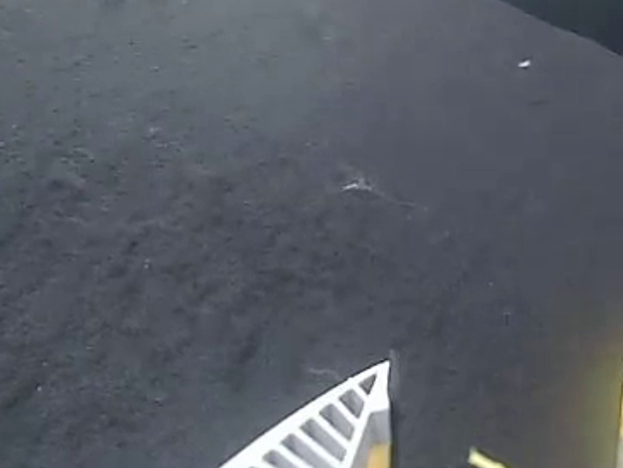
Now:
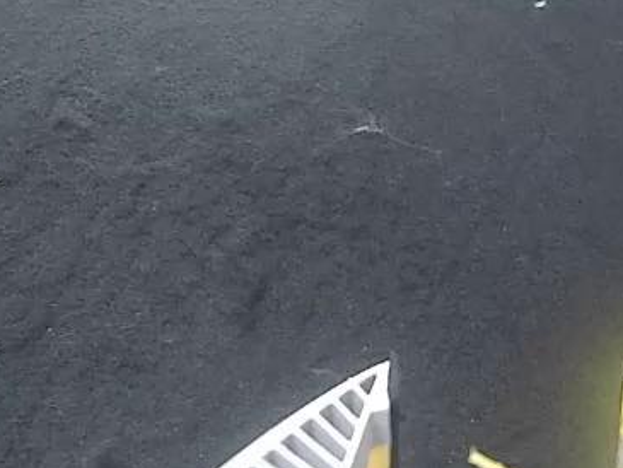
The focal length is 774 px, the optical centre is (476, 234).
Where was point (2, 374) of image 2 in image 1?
out of view
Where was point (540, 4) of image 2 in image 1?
[524, 64]
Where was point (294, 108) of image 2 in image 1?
[285, 166]
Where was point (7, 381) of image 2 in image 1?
out of view
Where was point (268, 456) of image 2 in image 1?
on the gripper
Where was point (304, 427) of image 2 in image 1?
on the gripper
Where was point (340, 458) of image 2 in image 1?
on the gripper
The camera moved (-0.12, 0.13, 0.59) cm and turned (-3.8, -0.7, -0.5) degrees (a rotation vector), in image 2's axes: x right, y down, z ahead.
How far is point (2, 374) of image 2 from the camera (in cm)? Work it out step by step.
Same point in image 1: out of view, so can't triangulate
Depth: about 23.5 cm
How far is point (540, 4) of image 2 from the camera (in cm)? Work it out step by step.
Same point in image 1: (524, 64)
Lens distortion: small
With the camera's turn undone = (524, 64) rotated by (3.8, 0.7, 0.5) degrees = (536, 10)
Parallax in y = 10 - 4 = 6 px, too small to triangulate
Depth: about 44.7 cm
